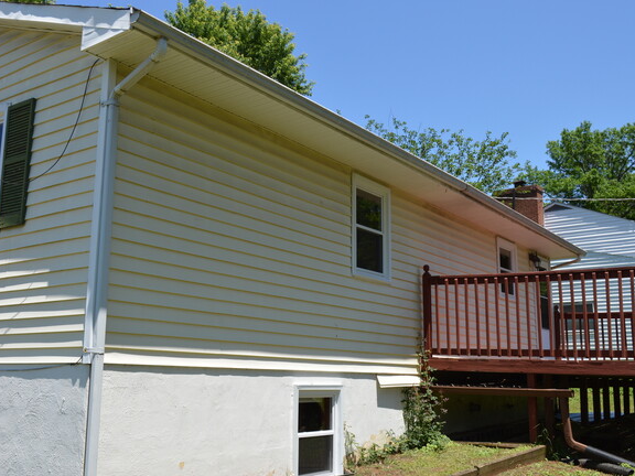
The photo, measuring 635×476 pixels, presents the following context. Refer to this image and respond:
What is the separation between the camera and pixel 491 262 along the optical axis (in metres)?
13.3

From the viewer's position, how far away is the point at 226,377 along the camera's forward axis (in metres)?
6.86

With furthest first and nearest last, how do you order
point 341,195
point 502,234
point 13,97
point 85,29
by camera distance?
point 502,234 > point 341,195 > point 13,97 > point 85,29

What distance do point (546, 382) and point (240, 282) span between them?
508 centimetres

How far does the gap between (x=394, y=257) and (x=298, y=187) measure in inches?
93.1

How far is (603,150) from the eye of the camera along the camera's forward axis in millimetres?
52239

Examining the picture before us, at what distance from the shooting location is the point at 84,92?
20.8 ft

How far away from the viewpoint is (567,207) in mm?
28131

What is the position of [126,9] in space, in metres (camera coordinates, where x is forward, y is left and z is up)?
(5.41, 1.54, 1.84)

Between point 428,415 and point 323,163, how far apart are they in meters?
3.89

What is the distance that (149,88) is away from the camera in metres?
6.51

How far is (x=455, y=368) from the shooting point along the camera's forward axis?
9.82 m

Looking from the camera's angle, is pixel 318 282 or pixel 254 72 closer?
pixel 254 72

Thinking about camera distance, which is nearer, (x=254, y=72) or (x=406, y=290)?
(x=254, y=72)

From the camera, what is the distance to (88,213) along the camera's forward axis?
5.94 m

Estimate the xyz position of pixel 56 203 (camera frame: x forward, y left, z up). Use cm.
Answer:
(628, 243, 32)

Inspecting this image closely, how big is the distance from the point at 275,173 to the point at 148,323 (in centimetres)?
258

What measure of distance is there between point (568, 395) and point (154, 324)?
18.5 feet

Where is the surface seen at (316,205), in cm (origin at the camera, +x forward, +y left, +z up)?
(859, 1, 41)

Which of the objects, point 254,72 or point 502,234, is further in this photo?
point 502,234

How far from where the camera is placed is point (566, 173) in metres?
53.0

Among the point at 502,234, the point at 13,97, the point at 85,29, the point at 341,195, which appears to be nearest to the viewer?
the point at 85,29

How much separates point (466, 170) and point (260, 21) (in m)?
14.3
